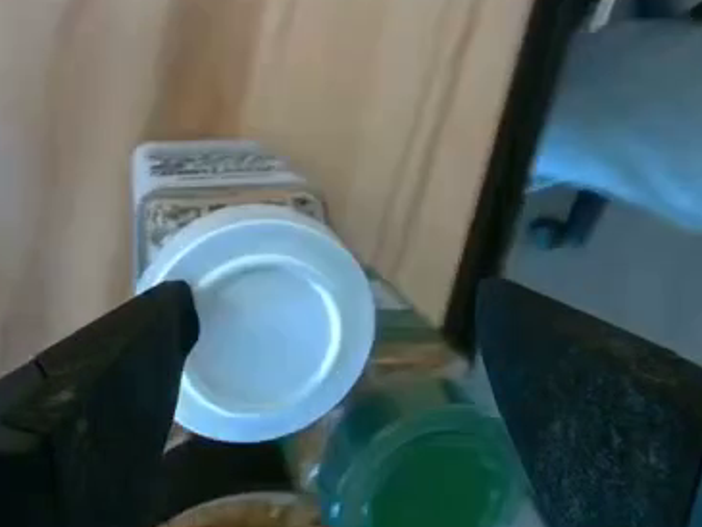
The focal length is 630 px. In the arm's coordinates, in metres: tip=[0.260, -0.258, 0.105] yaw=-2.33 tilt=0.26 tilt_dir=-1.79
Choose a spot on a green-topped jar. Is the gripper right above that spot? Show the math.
Green-topped jar: pixel (414, 464)
Going straight down, the gripper lands at: (311, 295)
Error right in the picture ≈ 0.024 m
Error up in the picture ≈ -0.041 m
Picture right, in the arm's axes = (cos(yaw), sin(yaw)) = (cos(-2.33), sin(-2.33)) = (-0.688, -0.725)
Picture up, in the arm's axes = (-sin(yaw), cos(yaw)) = (0.725, -0.688)
Move = error right × picture right + error up × picture up = 0.024 × (-0.688, -0.725) + (-0.041) × (0.725, -0.688) = (-0.046, 0.011) m
Target = tip + move = (0.260, -0.258) + (-0.046, 0.011) = (0.214, -0.247) m
Length of the move = √((-0.046)² + 0.011²) = 0.047 m
Lined up (within 0.02 m)? 0.047 ≥ 0.02, so no
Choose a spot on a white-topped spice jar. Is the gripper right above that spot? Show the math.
White-topped spice jar: pixel (260, 320)
Going straight down, the gripper lands at: (311, 295)
Error right in the picture ≈ -0.009 m
Error up in the picture ≈ -0.005 m
Picture right, in the arm's axes = (cos(yaw), sin(yaw)) = (cos(-2.33), sin(-2.33)) = (-0.688, -0.725)
Picture up, in the arm's axes = (-sin(yaw), cos(yaw)) = (0.725, -0.688)
Move = error right × picture right + error up × picture up = -0.009 × (-0.688, -0.725) + (-0.005) × (0.725, -0.688) = (0.003, 0.010) m
Target = tip + move = (0.260, -0.258) + (0.003, 0.010) = (0.263, -0.248) m
Length of the move = √(0.003² + 0.010²) = 0.010 m
Lined up (within 0.02 m)? 0.010 < 0.02, so yes
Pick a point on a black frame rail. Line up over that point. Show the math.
Black frame rail: pixel (520, 158)
Going straight down, the gripper lands at: (311, 295)
Error right in the picture ≈ 0.117 m
Error up in the picture ≈ 0.006 m
Picture right, in the arm's axes = (cos(yaw), sin(yaw)) = (cos(-2.33), sin(-2.33)) = (-0.688, -0.725)
Picture up, in the arm's axes = (-sin(yaw), cos(yaw)) = (0.725, -0.688)
Move = error right × picture right + error up × picture up = 0.117 × (-0.688, -0.725) + 0.006 × (0.725, -0.688) = (-0.076, -0.089) m
Target = tip + move = (0.260, -0.258) + (-0.076, -0.089) = (0.184, -0.347) m
Length of the move = √((-0.076)² + (-0.089)²) = 0.117 m
Lined up to begin with (within 0.02 m)? 0.117 ≥ 0.02, so no
